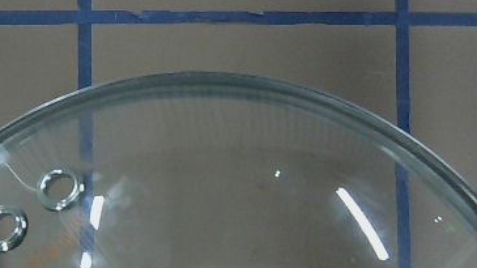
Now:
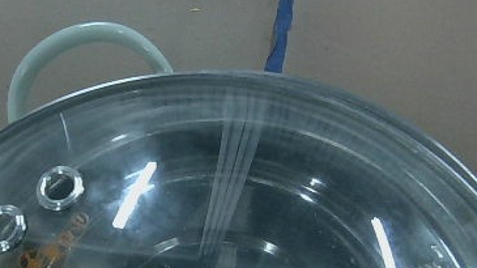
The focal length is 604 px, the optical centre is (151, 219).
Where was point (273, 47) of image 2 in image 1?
out of view
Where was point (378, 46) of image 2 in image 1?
out of view
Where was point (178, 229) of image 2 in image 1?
out of view
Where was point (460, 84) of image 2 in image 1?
out of view
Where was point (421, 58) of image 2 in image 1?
out of view
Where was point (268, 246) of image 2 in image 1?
out of view
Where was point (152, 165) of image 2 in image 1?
out of view
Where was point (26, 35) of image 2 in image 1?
out of view
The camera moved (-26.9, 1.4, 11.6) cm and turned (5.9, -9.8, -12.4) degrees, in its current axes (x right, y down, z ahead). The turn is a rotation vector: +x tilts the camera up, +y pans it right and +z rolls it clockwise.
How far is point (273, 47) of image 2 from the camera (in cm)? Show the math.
Same point in image 1: out of view, so can't triangulate
Depth by eye ≈ 35.9 cm
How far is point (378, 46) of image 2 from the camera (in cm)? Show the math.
Same point in image 1: out of view, so can't triangulate
Depth by eye ≈ 35.3 cm
